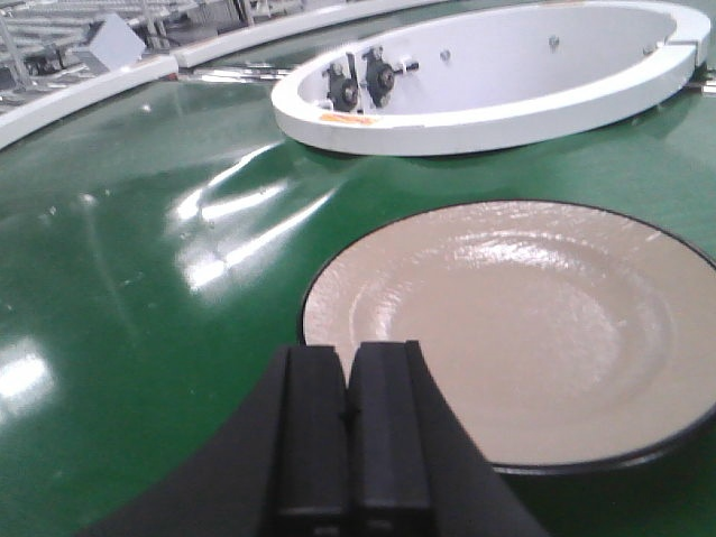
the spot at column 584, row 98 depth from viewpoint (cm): 54.9
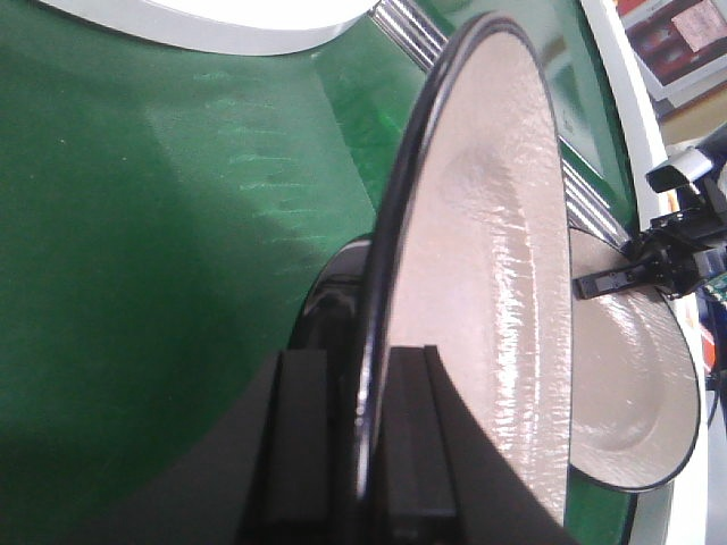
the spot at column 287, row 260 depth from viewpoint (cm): 36.1
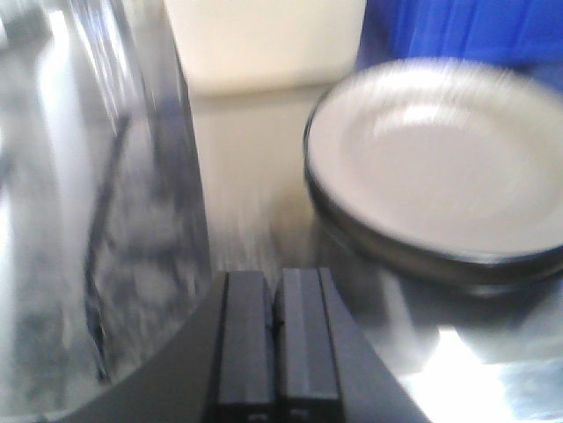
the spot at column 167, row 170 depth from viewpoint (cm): 43.8
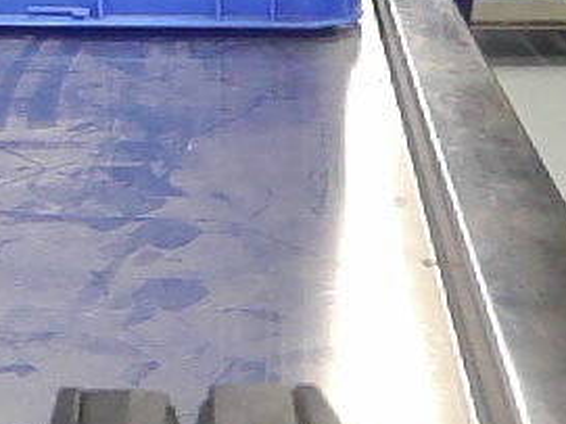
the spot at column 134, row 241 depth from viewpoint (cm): 32.5
